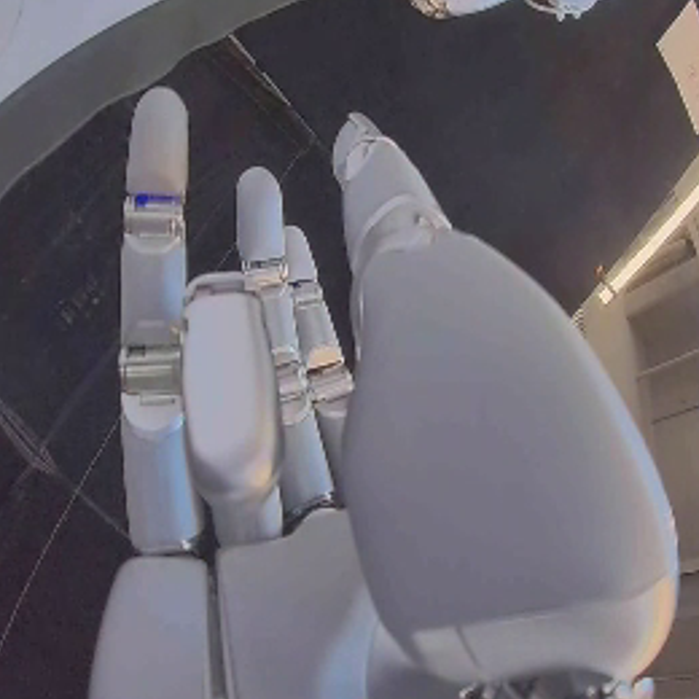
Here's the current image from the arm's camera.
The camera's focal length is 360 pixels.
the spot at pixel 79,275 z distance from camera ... 58.3 cm
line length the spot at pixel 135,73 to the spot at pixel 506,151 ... 93.1 cm
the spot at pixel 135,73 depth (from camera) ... 23.4 cm
